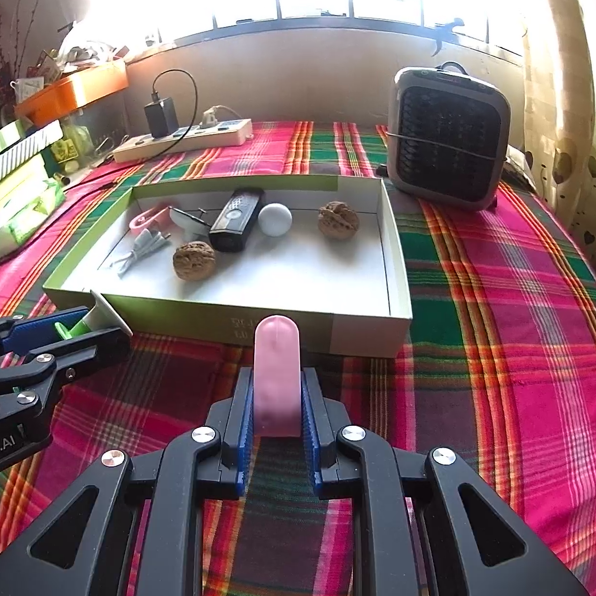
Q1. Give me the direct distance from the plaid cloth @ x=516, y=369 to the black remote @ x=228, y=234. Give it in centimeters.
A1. 21.2 centimeters

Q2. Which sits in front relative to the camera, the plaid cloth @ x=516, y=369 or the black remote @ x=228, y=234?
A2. the plaid cloth

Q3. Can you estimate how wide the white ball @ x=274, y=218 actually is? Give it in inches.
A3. 1.0 inches

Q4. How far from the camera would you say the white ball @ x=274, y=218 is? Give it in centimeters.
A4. 21.6 centimeters

